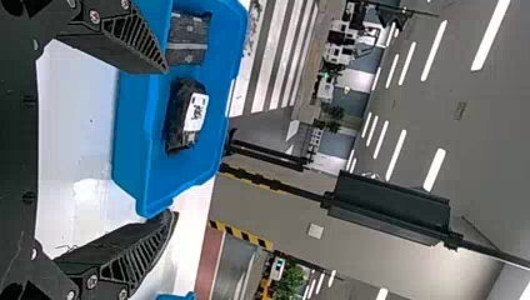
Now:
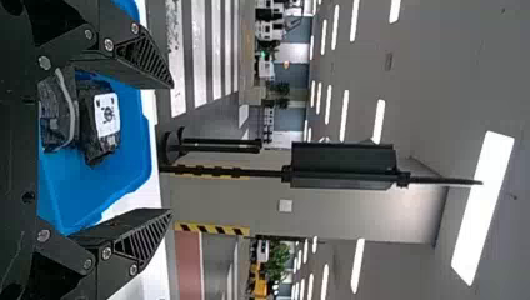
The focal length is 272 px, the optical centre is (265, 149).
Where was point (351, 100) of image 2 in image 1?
[407, 141]
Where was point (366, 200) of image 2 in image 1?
[405, 250]
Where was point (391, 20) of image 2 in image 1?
[473, 68]
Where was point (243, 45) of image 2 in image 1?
[309, 63]
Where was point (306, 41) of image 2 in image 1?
[372, 72]
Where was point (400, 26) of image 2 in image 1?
[481, 77]
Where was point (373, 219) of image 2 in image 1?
[405, 272]
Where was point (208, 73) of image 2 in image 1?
[270, 82]
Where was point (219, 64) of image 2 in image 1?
[283, 76]
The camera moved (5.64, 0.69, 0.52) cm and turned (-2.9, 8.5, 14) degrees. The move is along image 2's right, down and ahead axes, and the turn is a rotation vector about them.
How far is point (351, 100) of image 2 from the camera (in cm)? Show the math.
Match in image 1: (407, 141)
Lens distortion: small
Without the rotation = (407, 141) rotated by (2.9, -8.5, -14) degrees = (353, 101)
Disparity in x = 353 - 351 = 2 px, too small to triangulate
Estimated depth ≈ 621.1 cm
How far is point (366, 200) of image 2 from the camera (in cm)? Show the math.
Match in image 1: (405, 250)
Lens distortion: small
Without the rotation = (405, 250) rotated by (2.9, -8.5, -14) degrees = (373, 200)
Disparity in x = 373 - 366 = 7 px, too small to triangulate
Estimated depth ≈ 265.0 cm
